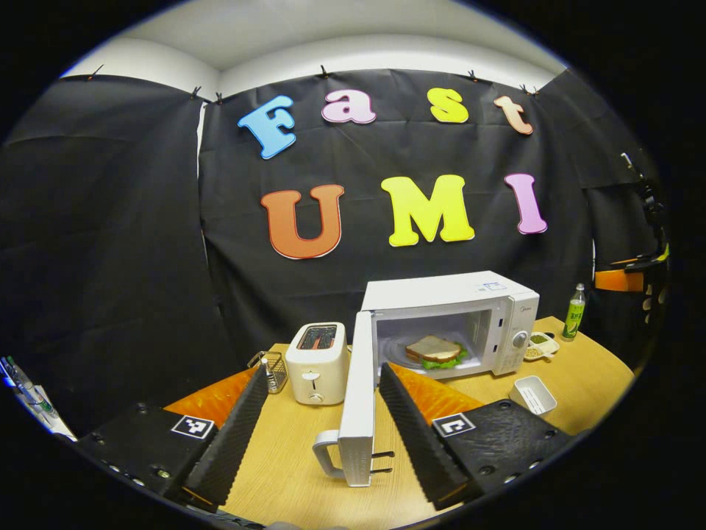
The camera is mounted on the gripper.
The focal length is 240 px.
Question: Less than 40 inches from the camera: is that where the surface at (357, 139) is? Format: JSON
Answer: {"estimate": true}

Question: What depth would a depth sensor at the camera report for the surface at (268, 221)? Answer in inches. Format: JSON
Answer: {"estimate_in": 32.7}

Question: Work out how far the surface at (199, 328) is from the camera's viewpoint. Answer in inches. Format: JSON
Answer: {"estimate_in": 28.4}

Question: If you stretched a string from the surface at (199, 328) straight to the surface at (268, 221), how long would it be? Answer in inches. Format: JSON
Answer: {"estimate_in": 21.4}

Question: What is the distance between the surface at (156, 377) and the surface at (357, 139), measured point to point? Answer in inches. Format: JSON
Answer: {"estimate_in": 50.8}

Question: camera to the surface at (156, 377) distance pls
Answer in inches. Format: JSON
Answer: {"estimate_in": 20.2}

